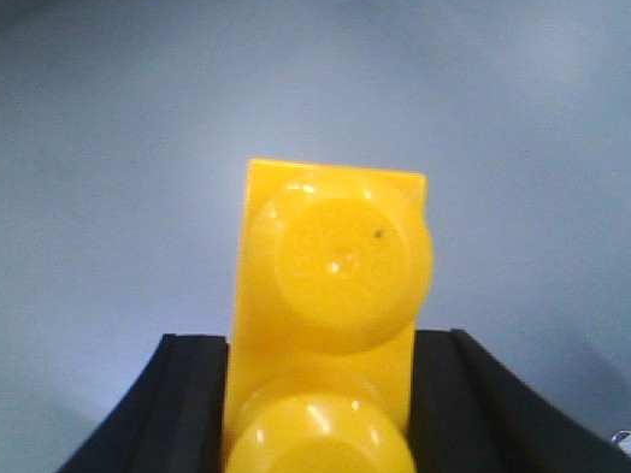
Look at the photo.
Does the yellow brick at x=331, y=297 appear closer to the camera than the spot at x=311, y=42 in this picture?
Yes
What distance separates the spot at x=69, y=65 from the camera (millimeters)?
Roughly 1266 mm from the viewpoint.
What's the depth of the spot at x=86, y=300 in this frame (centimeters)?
Approximately 108.4 cm.
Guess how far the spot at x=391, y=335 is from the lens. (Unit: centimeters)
It's roughly 10.1 cm from the lens.
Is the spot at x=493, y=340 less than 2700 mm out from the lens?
Yes
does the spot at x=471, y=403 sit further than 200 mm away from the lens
No
